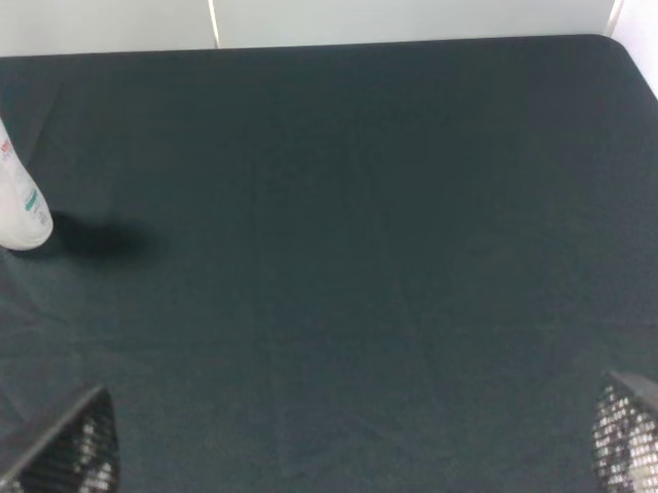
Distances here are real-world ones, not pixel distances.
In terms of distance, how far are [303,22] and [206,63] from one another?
4.25 inches

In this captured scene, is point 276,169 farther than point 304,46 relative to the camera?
No

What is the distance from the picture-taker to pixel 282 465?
362 mm

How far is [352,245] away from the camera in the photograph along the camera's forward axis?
47.2 cm

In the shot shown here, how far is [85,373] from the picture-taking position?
15.73 inches

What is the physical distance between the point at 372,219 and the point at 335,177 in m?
0.06

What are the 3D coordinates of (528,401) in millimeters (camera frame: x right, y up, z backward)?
(122, -95, -389)

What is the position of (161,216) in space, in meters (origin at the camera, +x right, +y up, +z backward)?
(-0.132, 0.025, -0.490)

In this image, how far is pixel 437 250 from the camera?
470 mm

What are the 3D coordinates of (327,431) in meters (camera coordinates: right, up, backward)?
(-0.002, -0.110, -0.375)

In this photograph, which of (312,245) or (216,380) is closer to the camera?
(216,380)

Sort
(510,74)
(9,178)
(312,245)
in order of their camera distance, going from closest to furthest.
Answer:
(9,178)
(312,245)
(510,74)

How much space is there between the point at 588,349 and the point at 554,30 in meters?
0.40

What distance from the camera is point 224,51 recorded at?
64.4 centimetres

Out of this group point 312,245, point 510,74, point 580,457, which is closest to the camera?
point 580,457

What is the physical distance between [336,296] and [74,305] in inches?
7.10

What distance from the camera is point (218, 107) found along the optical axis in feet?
1.91

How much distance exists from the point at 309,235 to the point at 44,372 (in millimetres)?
203

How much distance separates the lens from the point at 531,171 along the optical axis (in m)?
0.53

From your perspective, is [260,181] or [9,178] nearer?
[9,178]

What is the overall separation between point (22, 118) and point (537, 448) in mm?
503

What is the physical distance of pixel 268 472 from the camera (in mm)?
359

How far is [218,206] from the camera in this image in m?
0.50
